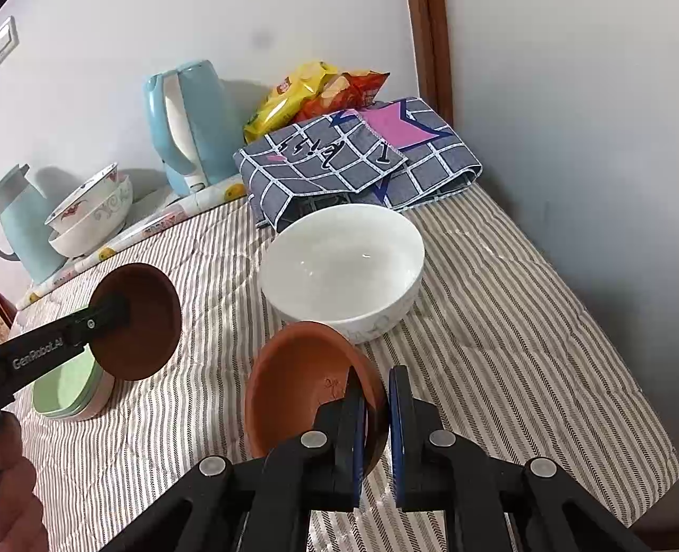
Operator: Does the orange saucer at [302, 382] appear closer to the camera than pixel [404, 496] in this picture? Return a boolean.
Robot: false
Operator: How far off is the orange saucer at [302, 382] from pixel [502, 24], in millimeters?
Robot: 504
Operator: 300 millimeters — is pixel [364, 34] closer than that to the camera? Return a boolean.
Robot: false
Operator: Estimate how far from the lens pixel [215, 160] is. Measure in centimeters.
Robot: 44.7
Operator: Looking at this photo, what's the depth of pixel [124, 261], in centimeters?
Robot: 42.7
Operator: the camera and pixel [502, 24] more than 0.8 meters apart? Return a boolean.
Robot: false
